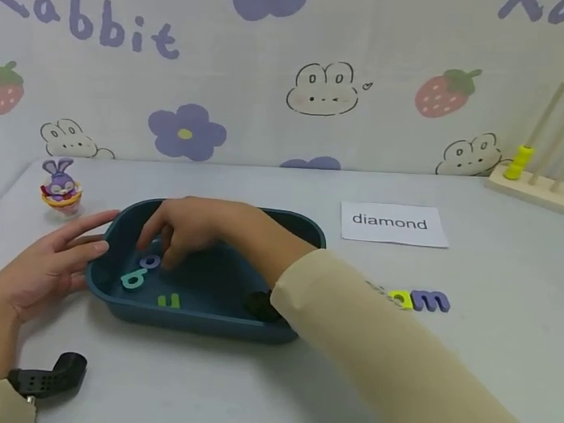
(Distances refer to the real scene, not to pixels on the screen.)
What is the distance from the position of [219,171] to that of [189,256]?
0.769 feet

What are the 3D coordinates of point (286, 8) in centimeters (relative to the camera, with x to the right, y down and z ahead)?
(0.5, -26.7, 48.6)

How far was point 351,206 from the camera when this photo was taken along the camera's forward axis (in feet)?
2.020

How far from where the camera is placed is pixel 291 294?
32.7 centimetres

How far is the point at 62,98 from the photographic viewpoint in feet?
1.957

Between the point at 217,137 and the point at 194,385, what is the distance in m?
0.389

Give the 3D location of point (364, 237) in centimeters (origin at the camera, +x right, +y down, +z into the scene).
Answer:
(10.6, 3.6, 57.0)

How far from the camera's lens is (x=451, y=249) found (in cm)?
56.1

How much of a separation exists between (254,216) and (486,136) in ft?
1.388

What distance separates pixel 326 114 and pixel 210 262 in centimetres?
28.7

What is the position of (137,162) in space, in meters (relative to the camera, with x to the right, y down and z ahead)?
(-0.240, -0.090, 0.674)

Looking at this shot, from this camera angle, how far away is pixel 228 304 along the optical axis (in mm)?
423

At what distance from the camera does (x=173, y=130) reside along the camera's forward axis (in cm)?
62.5

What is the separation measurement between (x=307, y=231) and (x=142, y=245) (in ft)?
0.626

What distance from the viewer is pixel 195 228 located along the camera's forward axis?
1.337 feet

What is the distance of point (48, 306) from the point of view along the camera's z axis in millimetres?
436

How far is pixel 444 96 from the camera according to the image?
581 mm

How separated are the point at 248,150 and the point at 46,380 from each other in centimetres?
43.3
